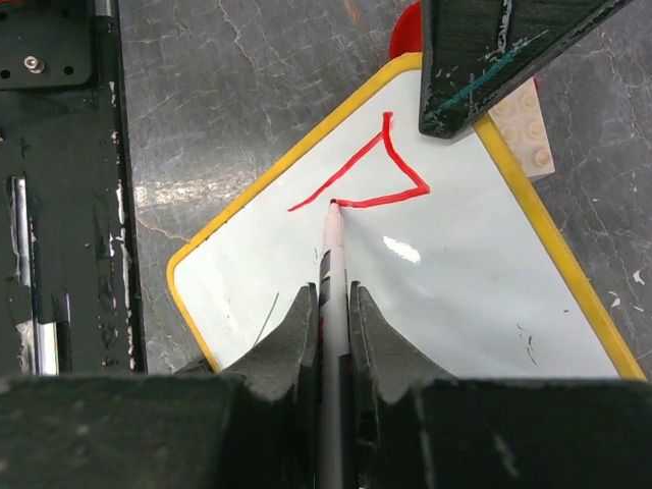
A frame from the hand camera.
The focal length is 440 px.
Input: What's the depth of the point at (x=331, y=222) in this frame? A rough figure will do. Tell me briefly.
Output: The camera is separated from the point at (x=331, y=222) by 176 millimeters.
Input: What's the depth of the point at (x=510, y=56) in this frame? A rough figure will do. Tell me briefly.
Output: The camera is separated from the point at (x=510, y=56) by 125 millimeters.
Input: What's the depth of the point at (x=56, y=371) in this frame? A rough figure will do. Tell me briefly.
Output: The camera is separated from the point at (x=56, y=371) by 292 millimeters.
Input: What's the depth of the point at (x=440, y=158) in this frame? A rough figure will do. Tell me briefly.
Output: The camera is separated from the point at (x=440, y=158) by 157 millimeters.
